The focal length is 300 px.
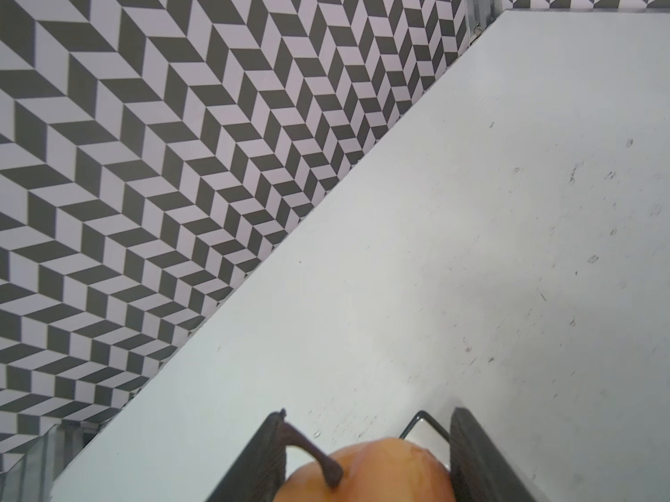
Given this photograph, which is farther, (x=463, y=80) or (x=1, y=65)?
(x=463, y=80)

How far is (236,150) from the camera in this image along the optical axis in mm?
335

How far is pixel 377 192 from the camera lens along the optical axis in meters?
0.30

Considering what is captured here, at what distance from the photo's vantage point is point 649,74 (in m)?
0.24

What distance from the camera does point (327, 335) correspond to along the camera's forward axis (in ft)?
0.81

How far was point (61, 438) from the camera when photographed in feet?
1.12

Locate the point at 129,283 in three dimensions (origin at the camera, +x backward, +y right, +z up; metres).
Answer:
(-0.333, -0.221, -0.033)

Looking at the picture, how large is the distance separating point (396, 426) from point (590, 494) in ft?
0.32

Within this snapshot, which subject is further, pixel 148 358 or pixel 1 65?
pixel 148 358

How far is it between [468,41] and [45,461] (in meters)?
0.70

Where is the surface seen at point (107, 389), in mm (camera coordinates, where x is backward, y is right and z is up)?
(-375, -277, -158)

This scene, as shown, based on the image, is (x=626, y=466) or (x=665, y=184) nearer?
(x=626, y=466)

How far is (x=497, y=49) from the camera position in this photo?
1.080 ft

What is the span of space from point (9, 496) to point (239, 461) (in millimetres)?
434

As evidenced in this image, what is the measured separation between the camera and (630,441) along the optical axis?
0.463ft

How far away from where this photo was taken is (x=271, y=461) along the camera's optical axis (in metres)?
0.08

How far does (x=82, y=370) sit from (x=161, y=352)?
0.253 ft

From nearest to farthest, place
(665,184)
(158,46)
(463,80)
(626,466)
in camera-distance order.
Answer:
(626,466) < (665,184) < (158,46) < (463,80)

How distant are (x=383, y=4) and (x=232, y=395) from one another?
0.42 meters

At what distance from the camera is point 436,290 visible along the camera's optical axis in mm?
223

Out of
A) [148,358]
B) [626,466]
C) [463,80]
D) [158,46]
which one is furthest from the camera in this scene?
[148,358]

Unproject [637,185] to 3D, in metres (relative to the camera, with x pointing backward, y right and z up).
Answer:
(-0.198, 0.206, 0.042)

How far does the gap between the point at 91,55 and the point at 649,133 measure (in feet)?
1.39
